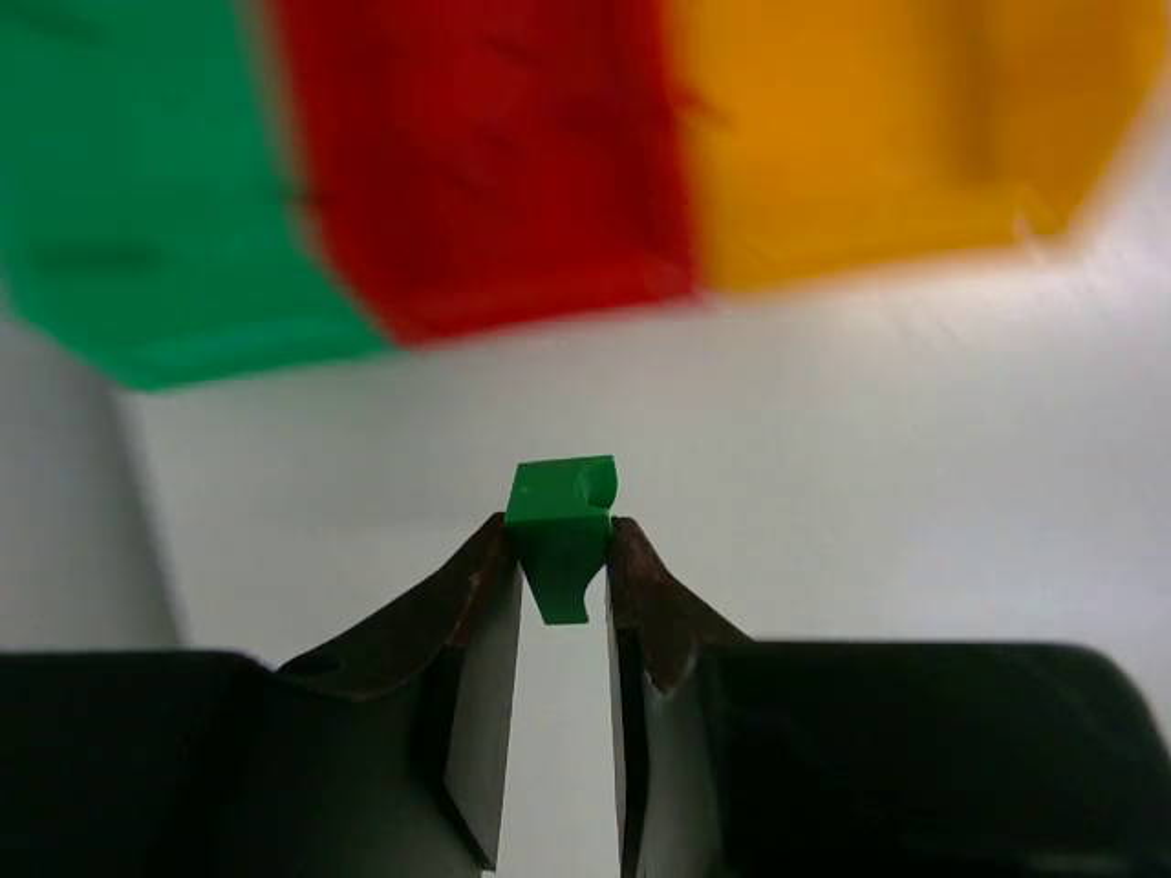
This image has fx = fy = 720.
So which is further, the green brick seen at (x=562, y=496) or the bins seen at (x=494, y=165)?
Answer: The more distant is the bins.
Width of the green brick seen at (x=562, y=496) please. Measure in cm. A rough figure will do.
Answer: My estimate is 2 cm.
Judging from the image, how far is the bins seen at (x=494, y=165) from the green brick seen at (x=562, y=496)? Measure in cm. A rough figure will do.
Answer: Estimated: 19 cm.
